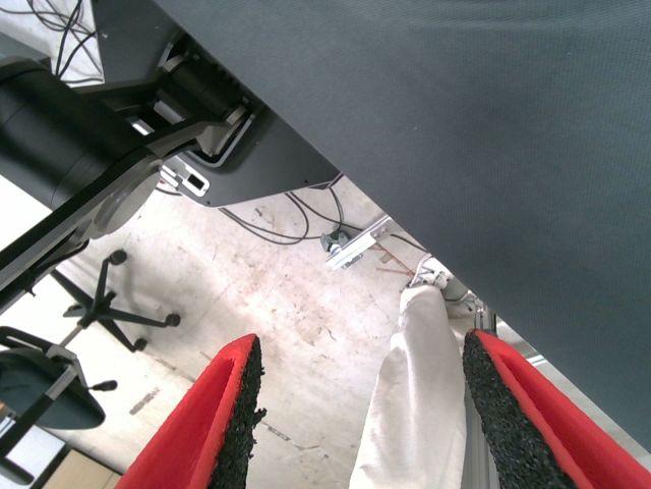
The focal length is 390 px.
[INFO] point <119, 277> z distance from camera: 203.3 centimeters
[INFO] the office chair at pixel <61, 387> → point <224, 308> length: 72.4 centimeters
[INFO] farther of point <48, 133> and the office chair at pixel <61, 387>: the office chair at pixel <61, 387>
